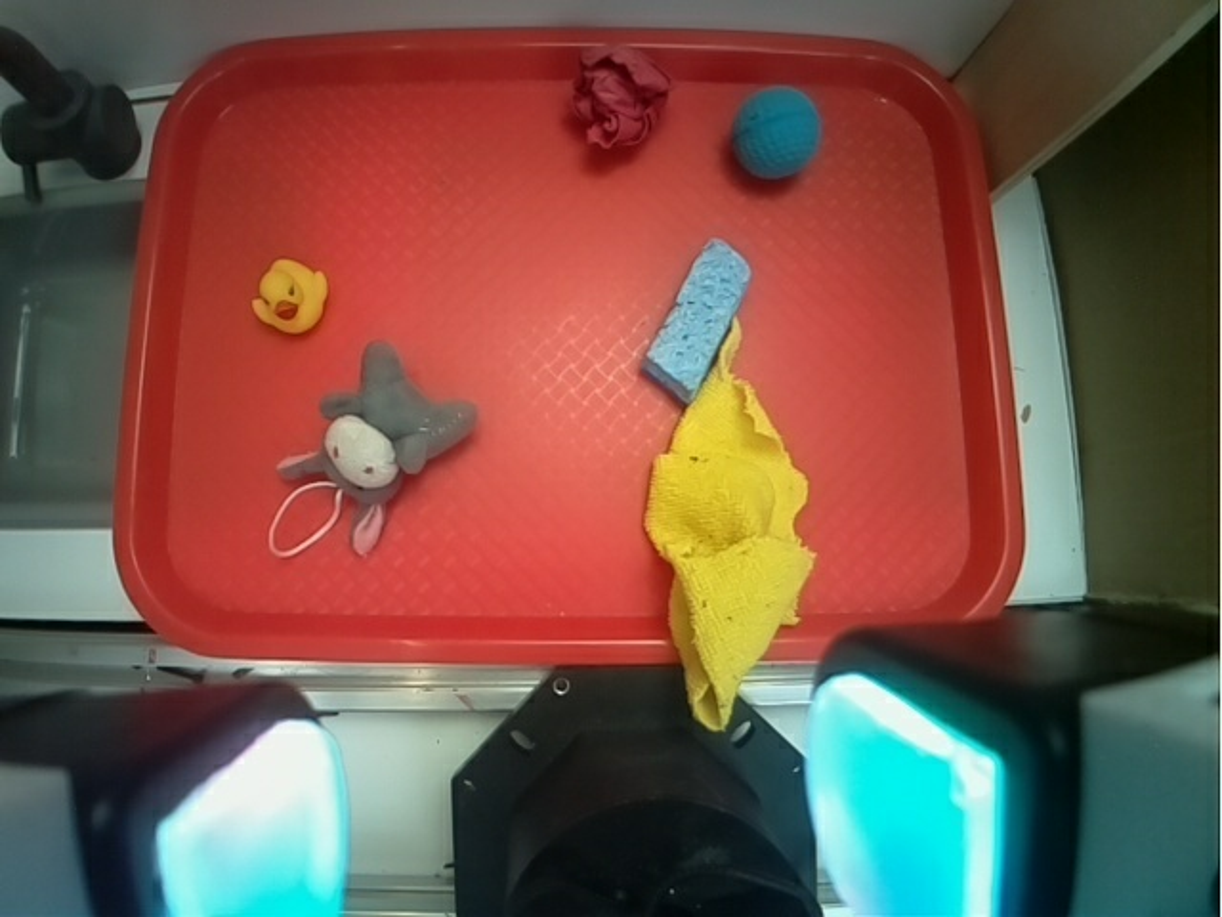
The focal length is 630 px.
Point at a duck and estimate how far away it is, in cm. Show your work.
Pixel: (289, 295)
Endpoints: (260, 284), (323, 311)
Span in the image = √((323 - 260)² + (311 - 284)²) = 69 px
Real span ≈ 2.9 cm
Depth = focal length × real span / span in the image = 630 × 2.9 / 69 = 26.5 cm
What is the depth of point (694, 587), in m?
0.24
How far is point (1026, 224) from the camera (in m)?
0.31
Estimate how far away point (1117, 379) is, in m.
0.27
